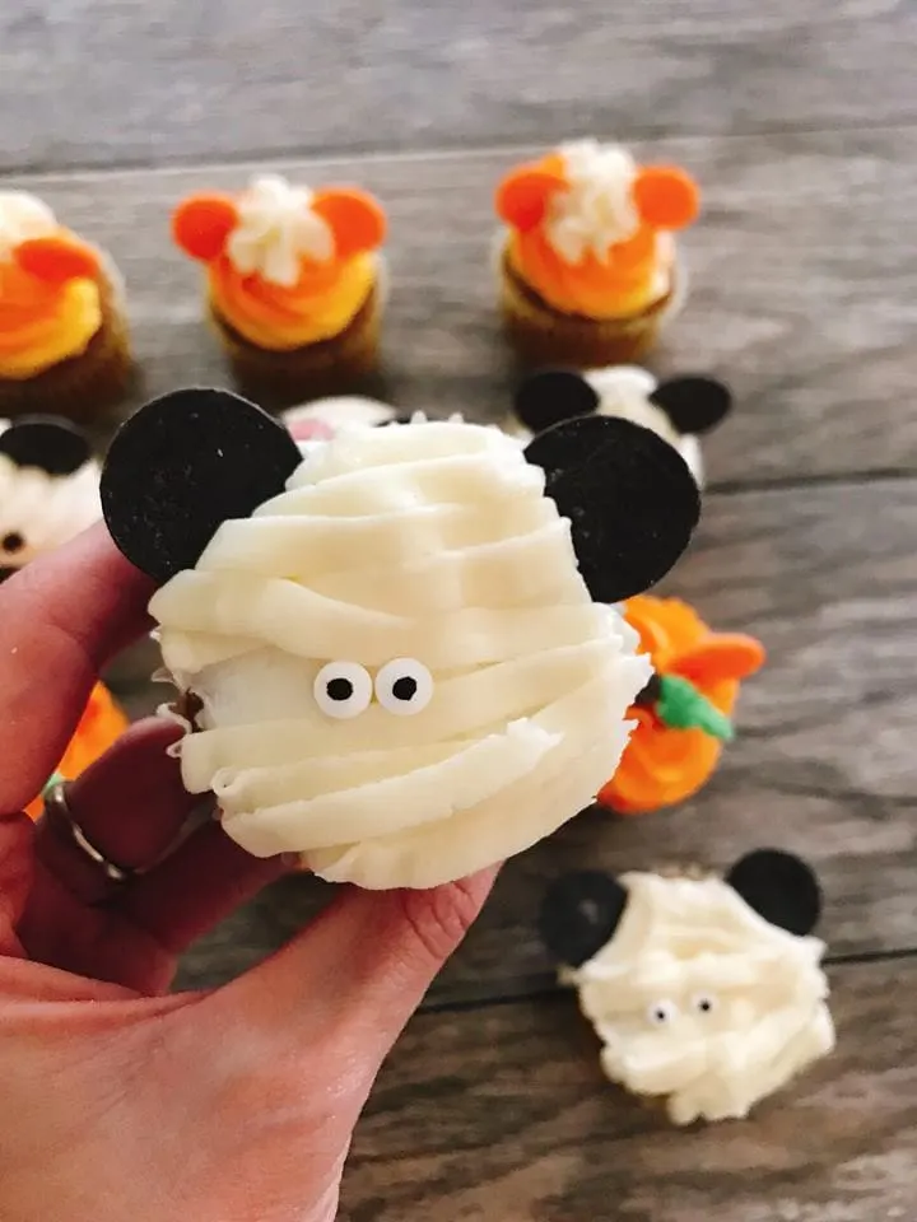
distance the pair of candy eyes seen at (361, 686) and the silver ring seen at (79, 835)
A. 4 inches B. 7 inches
A

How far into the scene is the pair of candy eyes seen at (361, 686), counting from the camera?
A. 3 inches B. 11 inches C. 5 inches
B

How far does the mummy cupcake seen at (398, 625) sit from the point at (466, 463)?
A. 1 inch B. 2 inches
A

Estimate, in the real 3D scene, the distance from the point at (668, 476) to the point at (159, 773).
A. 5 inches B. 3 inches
A

